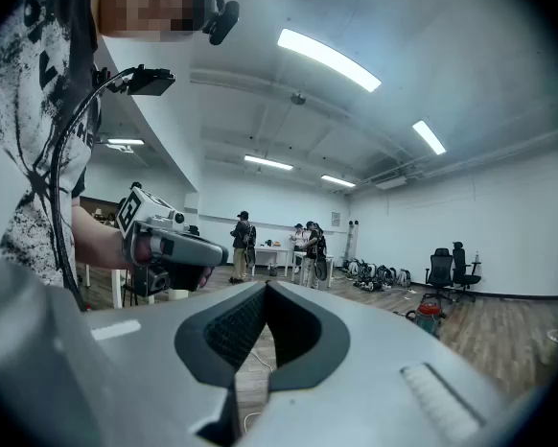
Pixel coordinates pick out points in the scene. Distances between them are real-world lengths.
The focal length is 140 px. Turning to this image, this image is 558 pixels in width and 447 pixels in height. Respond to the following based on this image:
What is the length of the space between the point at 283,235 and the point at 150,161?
516.1 centimetres

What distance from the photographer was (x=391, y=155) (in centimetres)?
303.7

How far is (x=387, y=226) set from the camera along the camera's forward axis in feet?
13.790

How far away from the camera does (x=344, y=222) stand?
5888 mm

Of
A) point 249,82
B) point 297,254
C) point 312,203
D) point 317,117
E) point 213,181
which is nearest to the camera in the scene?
point 249,82

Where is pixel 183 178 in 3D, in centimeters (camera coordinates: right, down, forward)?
(-218.6, -100.5, 282.8)

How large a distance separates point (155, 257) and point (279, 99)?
2.884 metres

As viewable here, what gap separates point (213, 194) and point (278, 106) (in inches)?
123.11

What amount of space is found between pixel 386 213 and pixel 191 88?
6097 millimetres

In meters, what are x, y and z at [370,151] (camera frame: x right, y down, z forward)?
(2.497, -1.894, 3.299)

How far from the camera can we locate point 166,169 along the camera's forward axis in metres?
3.624

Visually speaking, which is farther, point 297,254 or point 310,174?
point 310,174

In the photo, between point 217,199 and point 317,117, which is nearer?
point 317,117

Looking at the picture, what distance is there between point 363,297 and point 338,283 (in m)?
1.027

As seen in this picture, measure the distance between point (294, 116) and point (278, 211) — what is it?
3003 millimetres

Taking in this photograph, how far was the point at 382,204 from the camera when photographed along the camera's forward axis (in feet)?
14.664

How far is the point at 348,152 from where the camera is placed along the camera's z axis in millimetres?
3523

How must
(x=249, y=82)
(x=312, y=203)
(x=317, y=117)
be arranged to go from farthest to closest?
1. (x=312, y=203)
2. (x=317, y=117)
3. (x=249, y=82)

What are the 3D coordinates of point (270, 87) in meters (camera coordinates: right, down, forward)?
(-0.099, -2.273, 1.850)

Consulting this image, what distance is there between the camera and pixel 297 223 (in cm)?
516.6

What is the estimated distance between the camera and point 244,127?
2.890 m

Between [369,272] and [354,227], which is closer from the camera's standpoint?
[369,272]

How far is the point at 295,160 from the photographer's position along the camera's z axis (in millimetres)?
3843
